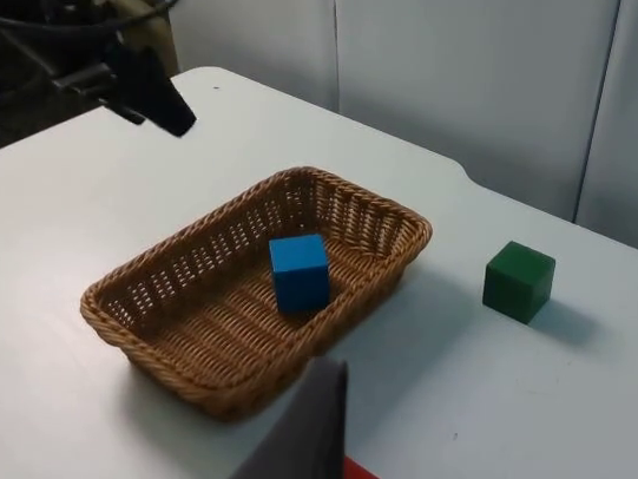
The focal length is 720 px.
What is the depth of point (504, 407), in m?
0.608
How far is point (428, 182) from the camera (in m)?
0.892
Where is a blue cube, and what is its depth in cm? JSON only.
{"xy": [301, 271], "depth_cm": 65.8}
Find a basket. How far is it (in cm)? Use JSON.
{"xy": [185, 372], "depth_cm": 54.6}
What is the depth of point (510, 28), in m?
0.844
